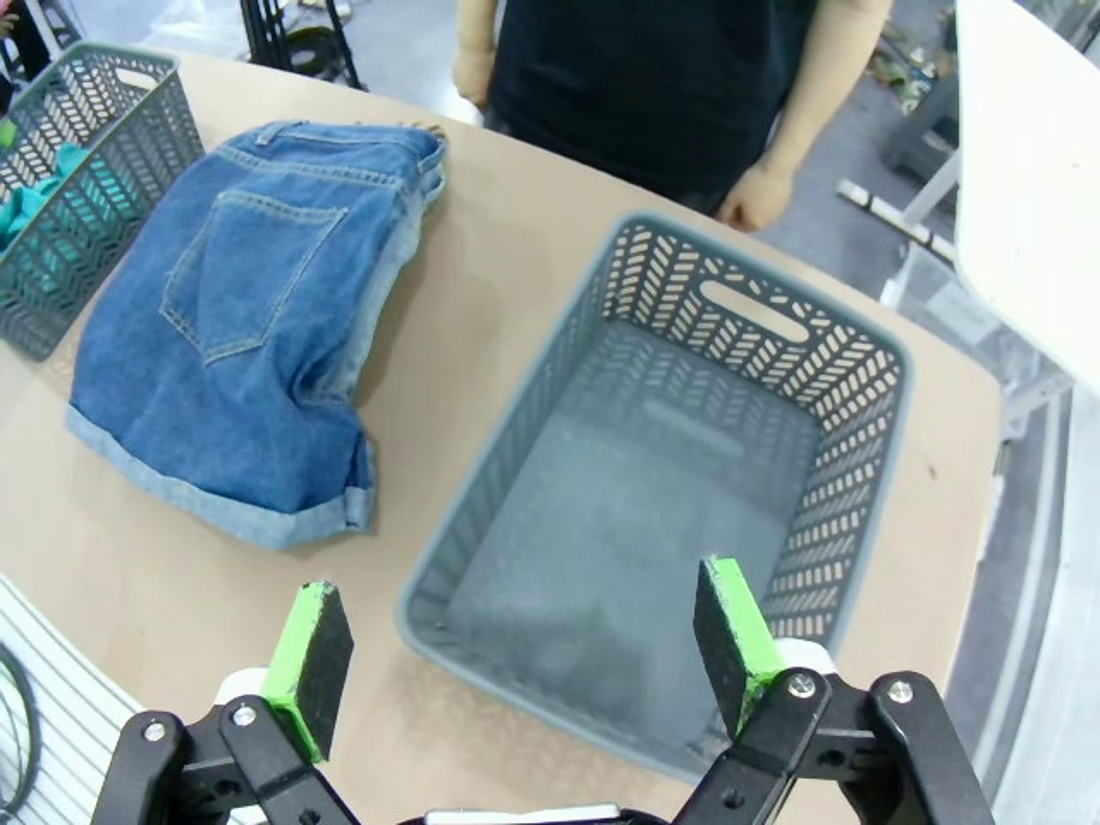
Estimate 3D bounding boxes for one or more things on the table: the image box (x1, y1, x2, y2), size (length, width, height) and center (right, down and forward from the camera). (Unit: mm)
1. blue denim shorts: [67, 122, 445, 548]; [317, 246, 116]; [-226, -74, 419] mm
2. gray plastic basket: [399, 215, 908, 779]; [352, 223, 118]; [89, 38, 401] mm

